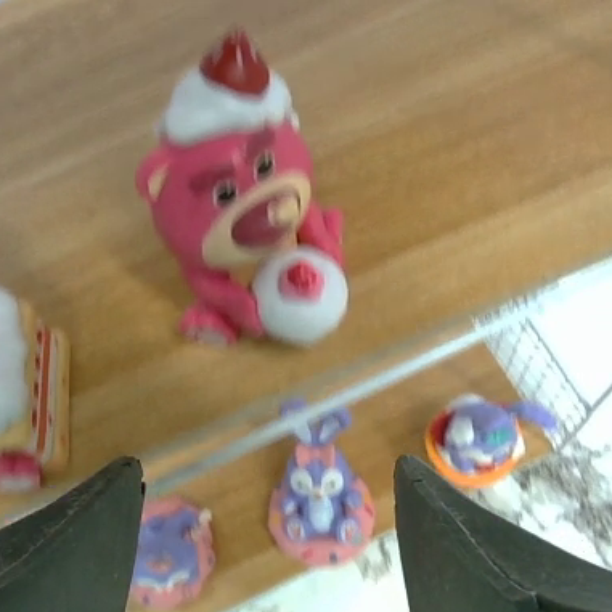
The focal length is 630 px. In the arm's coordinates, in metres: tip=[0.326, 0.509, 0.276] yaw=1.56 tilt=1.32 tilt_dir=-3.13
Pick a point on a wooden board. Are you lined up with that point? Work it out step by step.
Wooden board: pixel (503, 143)
Where the gripper would land if lowered vertically: (323, 602)
Offset right in the picture ≈ 0.068 m
Offset up in the picture ≈ 0.093 m
Picture right, in the arm's axes = (cos(yaw), sin(yaw)) = (cos(1.56), sin(1.56)) = (0.011, 1.000)
Picture up, in the arm's axes = (-sin(yaw), cos(yaw)) = (-1.000, 0.011)
Move = offset right * picture right + offset up * picture up = 0.068 * (0.011, 1.000) + 0.093 * (-1.000, 0.011) = (-0.092, 0.069) m
Target = tip + move = (0.326, 0.509) + (-0.092, 0.069) = (0.234, 0.578) m
Length of the move = sqrt((-0.092)^2 + 0.069^2) = 0.115 m
Lined up (within 0.02 m)? 0.115 >= 0.02, so no
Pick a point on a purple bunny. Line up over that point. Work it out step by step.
Purple bunny: pixel (322, 498)
Where the gripper would land if lowered vertically: (323, 602)
Offset right in the picture ≈ 0.003 m
Offset up in the picture ≈ 0.050 m
Picture right, in the arm's axes = (cos(yaw), sin(yaw)) = (cos(1.56), sin(1.56)) = (0.011, 1.000)
Picture up, in the arm's axes = (-sin(yaw), cos(yaw)) = (-1.000, 0.011)
Move = offset right * picture right + offset up * picture up = 0.003 * (0.011, 1.000) + 0.050 * (-1.000, 0.011) = (-0.050, 0.004) m
Target = tip + move = (0.326, 0.509) + (-0.050, 0.004) = (0.276, 0.513) m
Length of the move = sqrt((-0.050)^2 + 0.004^2) = 0.050 m
Lined up already (within 0.02 m)? 0.050 >= 0.02, so no
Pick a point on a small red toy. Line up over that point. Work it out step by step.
Small red toy: pixel (225, 183)
Where the gripper would land if lowered vertically: (323, 602)
Offset right in the picture ≈ -0.001 m
Offset up in the picture ≈ 0.042 m
Picture right, in the arm's axes = (cos(yaw), sin(yaw)) = (cos(1.56), sin(1.56)) = (0.011, 1.000)
Picture up, in the arm's axes = (-sin(yaw), cos(yaw)) = (-1.000, 0.011)
Move = offset right * picture right + offset up * picture up = -0.001 * (0.011, 1.000) + 0.042 * (-1.000, 0.011) = (-0.042, -0.001) m
Target = tip + move = (0.326, 0.509) + (-0.042, -0.001) = (0.284, 0.508) m
Length of the move = sqrt((-0.042)^2 + (-0.001)^2) = 0.042 m
Lined up already (within 0.02 m)? 0.042 >= 0.02, so no
